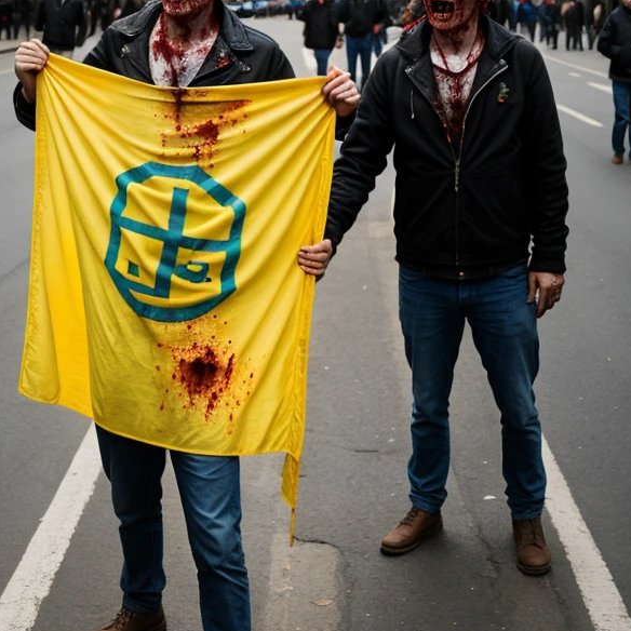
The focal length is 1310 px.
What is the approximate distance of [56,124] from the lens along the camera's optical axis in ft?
13.1

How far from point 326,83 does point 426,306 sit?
121cm

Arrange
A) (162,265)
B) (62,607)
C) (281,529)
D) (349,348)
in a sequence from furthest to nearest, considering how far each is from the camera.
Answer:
(349,348) → (281,529) → (62,607) → (162,265)

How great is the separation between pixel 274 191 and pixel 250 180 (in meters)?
0.09

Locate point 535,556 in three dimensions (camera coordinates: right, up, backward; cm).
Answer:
(78, -86, -473)

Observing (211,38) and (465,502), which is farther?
(465,502)

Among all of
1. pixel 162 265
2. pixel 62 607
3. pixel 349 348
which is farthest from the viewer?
pixel 349 348

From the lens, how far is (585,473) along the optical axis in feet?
18.9

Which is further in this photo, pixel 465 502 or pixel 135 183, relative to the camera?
pixel 465 502

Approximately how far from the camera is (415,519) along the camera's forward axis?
496cm

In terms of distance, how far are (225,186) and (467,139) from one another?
1.14 metres

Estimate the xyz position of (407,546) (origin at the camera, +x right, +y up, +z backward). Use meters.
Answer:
(0.34, -0.86, -4.88)

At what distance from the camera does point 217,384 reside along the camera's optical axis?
147 inches

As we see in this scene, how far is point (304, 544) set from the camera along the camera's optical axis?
498cm

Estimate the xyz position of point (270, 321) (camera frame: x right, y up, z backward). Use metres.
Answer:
(-0.13, -0.02, -3.82)

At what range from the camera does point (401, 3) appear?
57888 mm

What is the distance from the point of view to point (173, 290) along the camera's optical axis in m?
3.72

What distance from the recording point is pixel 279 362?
3836 millimetres

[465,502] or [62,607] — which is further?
[465,502]

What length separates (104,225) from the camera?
381cm

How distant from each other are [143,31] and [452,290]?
149cm

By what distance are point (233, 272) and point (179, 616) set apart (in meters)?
1.31

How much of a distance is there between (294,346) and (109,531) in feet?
5.21
